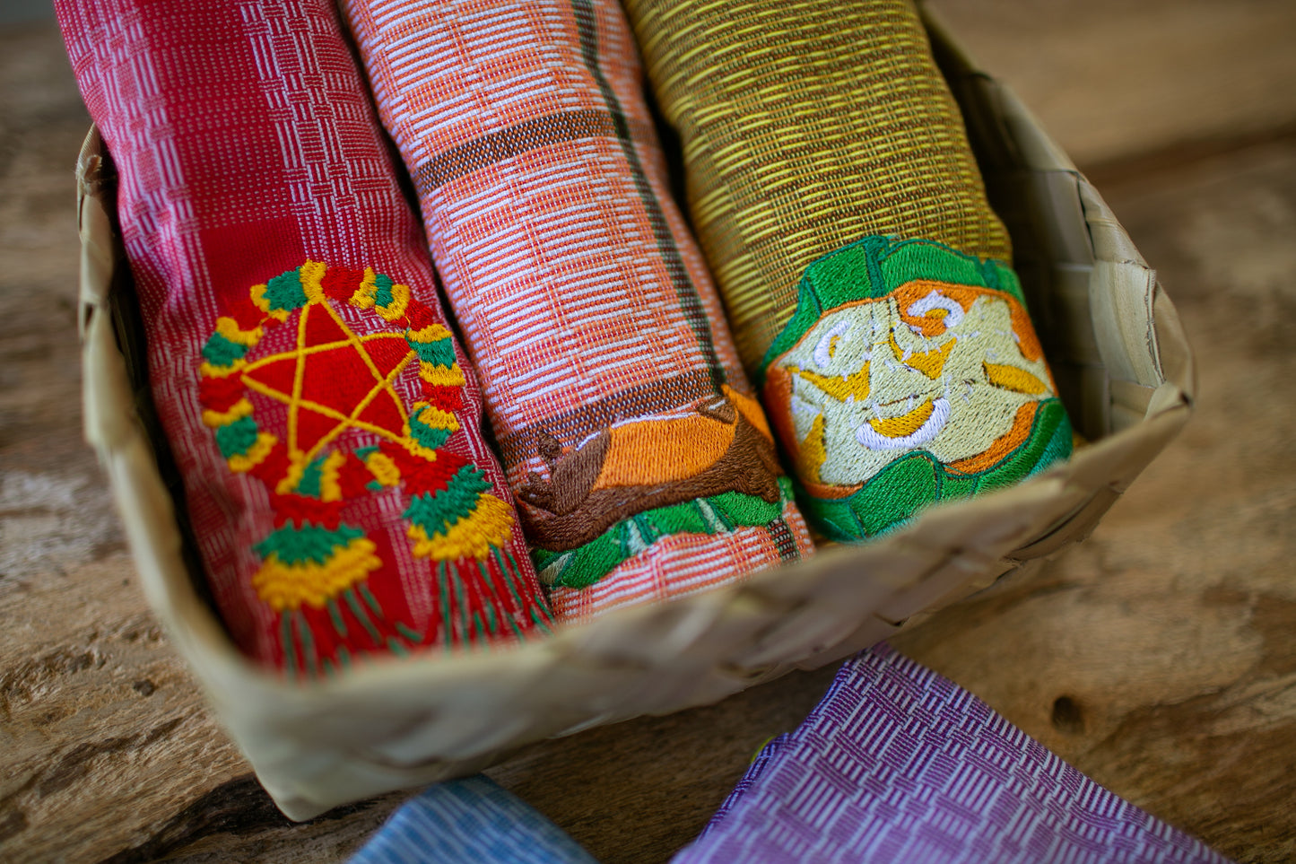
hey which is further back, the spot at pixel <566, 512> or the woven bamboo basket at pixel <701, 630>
the spot at pixel <566, 512>
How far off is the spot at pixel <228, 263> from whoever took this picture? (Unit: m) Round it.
0.26 m
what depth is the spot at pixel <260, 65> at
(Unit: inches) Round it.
11 in
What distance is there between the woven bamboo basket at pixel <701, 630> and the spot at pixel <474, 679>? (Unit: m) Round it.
0.05 m
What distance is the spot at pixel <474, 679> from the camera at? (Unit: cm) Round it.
20 cm
